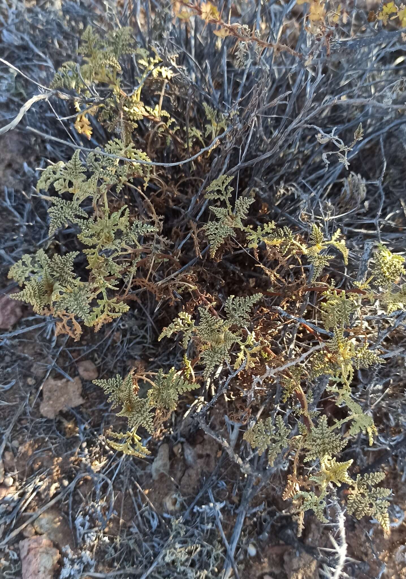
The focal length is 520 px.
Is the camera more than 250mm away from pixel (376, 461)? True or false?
true
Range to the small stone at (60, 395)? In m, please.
0.500m
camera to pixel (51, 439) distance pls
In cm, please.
49.4cm
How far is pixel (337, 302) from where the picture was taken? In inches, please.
15.3in
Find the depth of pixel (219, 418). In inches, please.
19.4in
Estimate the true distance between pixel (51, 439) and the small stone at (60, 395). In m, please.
0.042m
